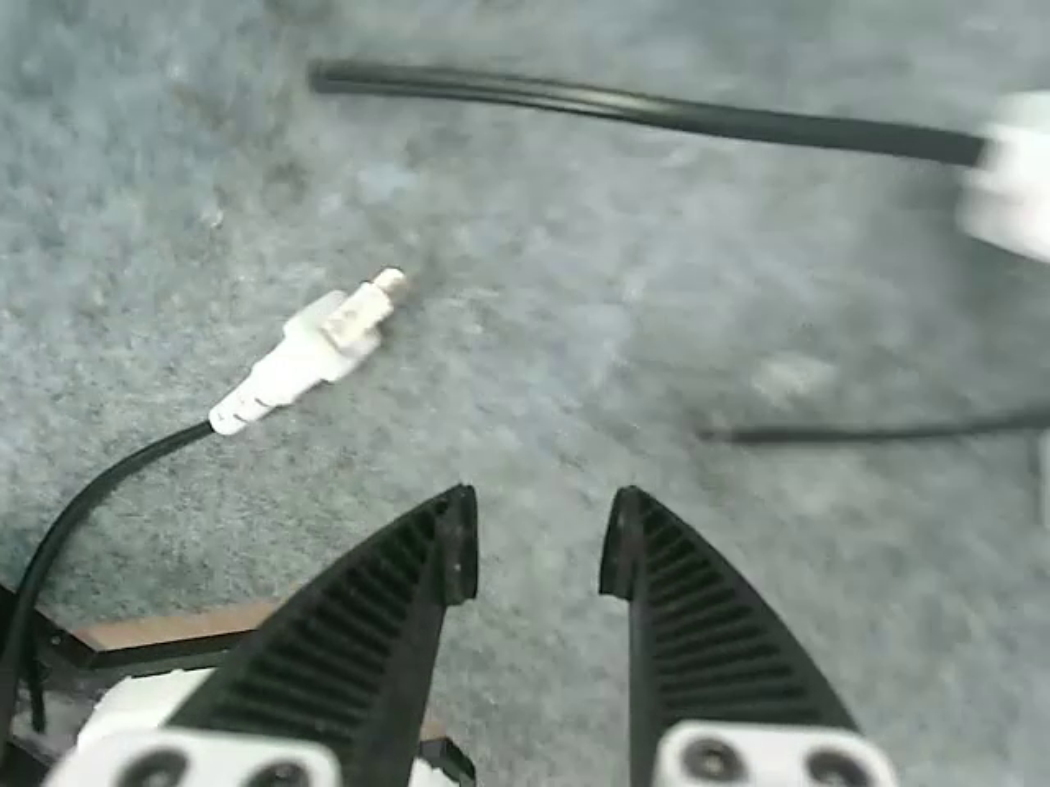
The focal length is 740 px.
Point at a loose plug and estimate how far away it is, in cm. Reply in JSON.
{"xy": [320, 351], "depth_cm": 15.5}
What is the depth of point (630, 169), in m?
0.153
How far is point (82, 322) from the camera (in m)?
0.160
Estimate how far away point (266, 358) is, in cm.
16.2
